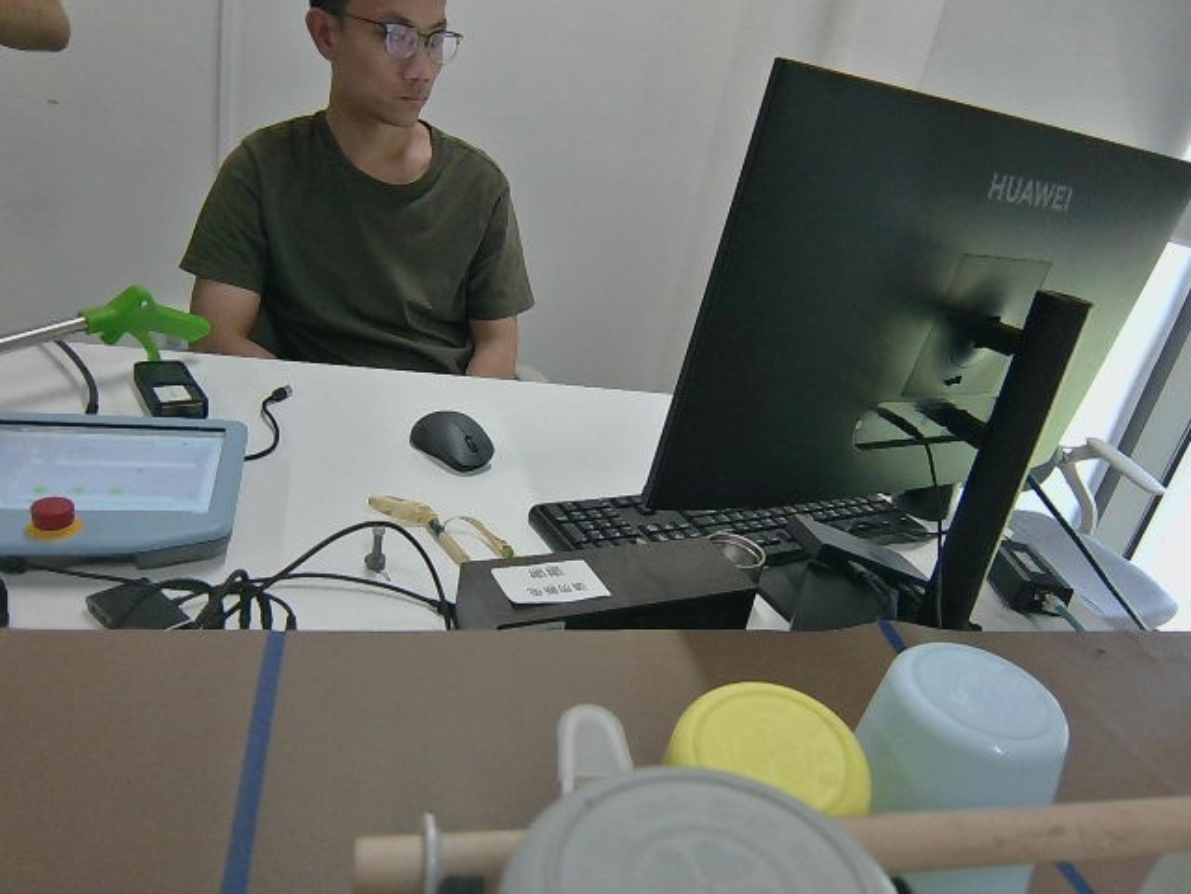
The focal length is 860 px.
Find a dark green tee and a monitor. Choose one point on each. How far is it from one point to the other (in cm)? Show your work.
Dark green tee: pixel (369, 270), depth ≈ 130.7 cm
Monitor: pixel (899, 218), depth ≈ 59.5 cm
Difference across the image ≈ 56.6 cm
Depth difference = 130.7 - 59.5 = 71.2 cm
Distance = √(difference across the image² + depth difference²) = √(56.6² + 71.2²) = 91.0 cm
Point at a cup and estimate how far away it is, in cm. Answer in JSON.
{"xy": [961, 731], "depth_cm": 26.6}
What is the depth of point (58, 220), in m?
2.062
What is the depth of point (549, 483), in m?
0.940
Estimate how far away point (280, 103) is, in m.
2.090
